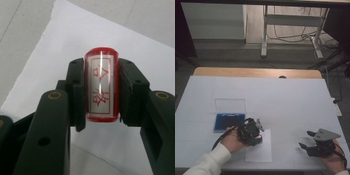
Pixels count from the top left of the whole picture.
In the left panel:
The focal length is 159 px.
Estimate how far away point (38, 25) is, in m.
0.14
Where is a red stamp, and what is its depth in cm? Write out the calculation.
Location: (101, 85)
Edge pixels: (100, 47), (103, 121)
Size in the image = √((103 − 100)² + (121 − 47)²) = 74 px
True size ≈ 4.8 cm
Depth = focal length × true size ÷ size in the image = 159 × 4.8 ÷ 74 = 10.3 cm
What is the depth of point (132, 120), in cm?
8.9
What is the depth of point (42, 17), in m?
0.14
